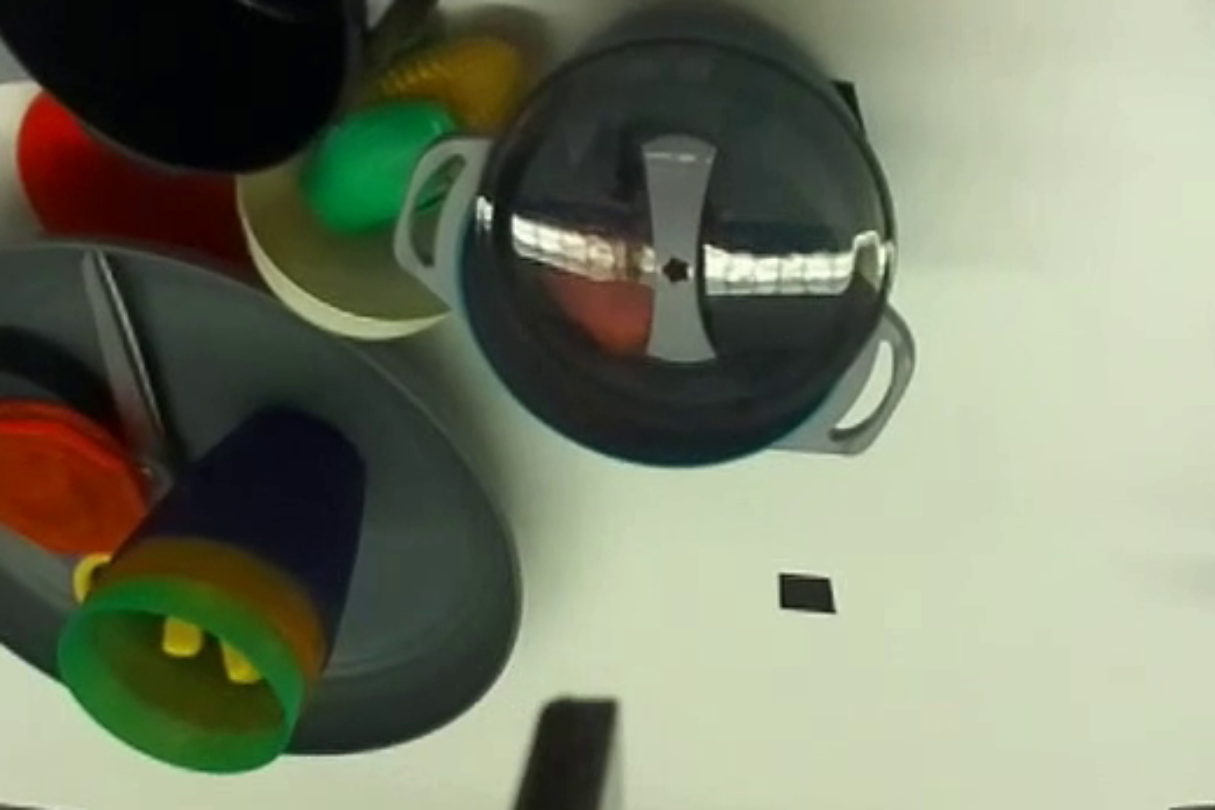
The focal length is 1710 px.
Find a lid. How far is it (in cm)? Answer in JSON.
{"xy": [678, 247], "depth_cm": 44.5}
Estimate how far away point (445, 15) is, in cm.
52.1
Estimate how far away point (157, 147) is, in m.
0.472
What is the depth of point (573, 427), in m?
0.509
